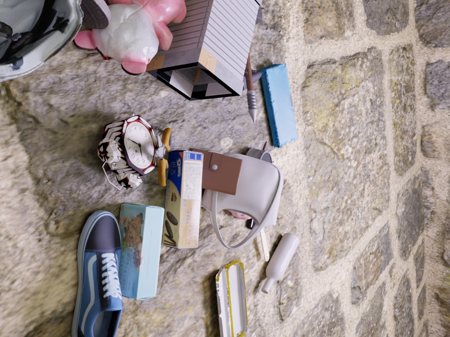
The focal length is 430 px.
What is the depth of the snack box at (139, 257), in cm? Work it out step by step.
Edge pixels: (142, 205), (134, 299)
Physical size ≈ 18.0 cm
Size in the image = √((142 - 134)² + (299 - 205)²) = 94 px
Depth = focal length × physical size / size in the image = 430 × 18.0 / 94 = 82.3 cm
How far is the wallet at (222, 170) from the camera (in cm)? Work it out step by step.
Edge pixels: (190, 149), (242, 160)
Physical size ≈ 12.0 cm
Size in the image = √((242 - 190)² + (160 - 149)²) = 53 px
Depth = focal length × physical size / size in the image = 430 × 12.0 / 53 = 97.4 cm
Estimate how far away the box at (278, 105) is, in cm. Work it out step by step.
Edge pixels: (272, 65), (285, 144)
Physical size ≈ 23.2 cm
Size in the image = √((285 - 272)² + (144 - 65)²) = 80 px
Depth = focal length × physical size / size in the image = 430 × 23.2 / 80 = 124.7 cm
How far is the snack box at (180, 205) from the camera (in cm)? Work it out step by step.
Edge pixels: (186, 150), (179, 248)
Physical size ≈ 21.2 cm
Size in the image = √((186 - 179)² + (248 - 150)²) = 98 px
Depth = focal length × physical size / size in the image = 430 × 21.2 / 98 = 93.0 cm
